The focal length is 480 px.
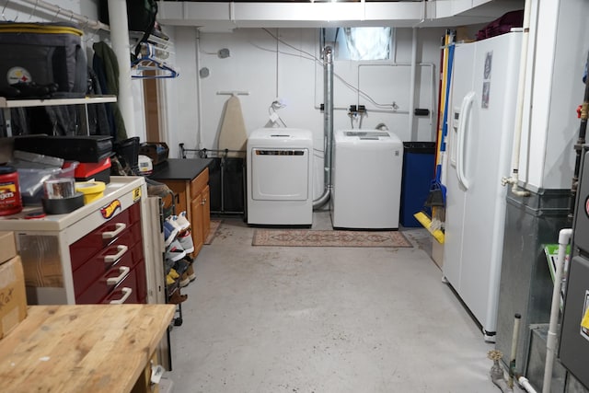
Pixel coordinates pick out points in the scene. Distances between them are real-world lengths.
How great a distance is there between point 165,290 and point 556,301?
6.46 ft

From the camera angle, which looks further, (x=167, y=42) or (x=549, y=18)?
(x=167, y=42)

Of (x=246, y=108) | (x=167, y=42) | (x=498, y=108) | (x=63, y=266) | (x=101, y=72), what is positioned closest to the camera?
(x=63, y=266)

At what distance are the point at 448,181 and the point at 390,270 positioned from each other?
940 millimetres

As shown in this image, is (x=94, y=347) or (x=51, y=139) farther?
(x=51, y=139)

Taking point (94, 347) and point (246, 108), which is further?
point (246, 108)

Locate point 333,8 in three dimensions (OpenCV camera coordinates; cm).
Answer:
(36, -172, 439)

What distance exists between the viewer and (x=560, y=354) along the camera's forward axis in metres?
1.86

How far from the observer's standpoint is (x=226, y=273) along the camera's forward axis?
154 inches

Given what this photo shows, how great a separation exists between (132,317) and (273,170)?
352cm

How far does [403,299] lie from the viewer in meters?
3.47

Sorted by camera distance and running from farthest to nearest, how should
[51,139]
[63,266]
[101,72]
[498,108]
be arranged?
[101,72] > [498,108] > [51,139] > [63,266]

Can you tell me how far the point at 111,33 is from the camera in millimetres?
3303

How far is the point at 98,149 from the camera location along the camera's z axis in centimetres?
208

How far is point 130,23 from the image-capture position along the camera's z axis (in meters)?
3.56

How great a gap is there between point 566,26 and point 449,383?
178 centimetres

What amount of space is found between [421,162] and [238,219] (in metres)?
2.10

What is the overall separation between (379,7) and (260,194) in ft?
7.01

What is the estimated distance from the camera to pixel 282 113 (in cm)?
559

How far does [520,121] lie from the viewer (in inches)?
93.2

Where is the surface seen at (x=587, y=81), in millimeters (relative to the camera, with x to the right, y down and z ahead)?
(1150, -451, 1881)

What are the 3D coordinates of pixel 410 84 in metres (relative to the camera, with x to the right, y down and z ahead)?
(1.32, -1.28, 5.46)

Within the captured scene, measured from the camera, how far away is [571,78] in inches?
82.5
